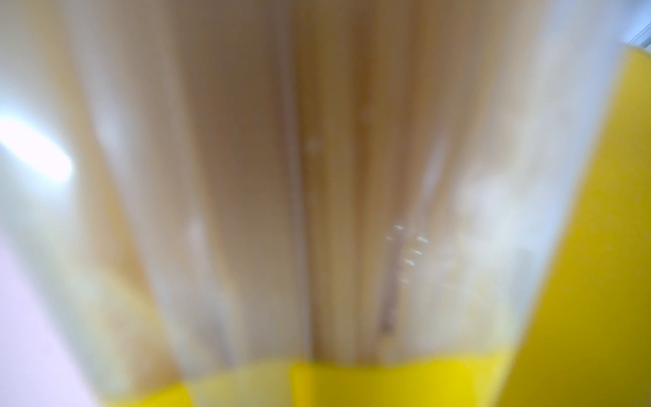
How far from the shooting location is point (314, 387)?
0.209 ft

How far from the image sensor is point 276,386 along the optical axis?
101mm

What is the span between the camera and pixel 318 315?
3.95 inches

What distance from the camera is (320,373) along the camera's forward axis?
6.5 cm

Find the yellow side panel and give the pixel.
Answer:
(598, 247)
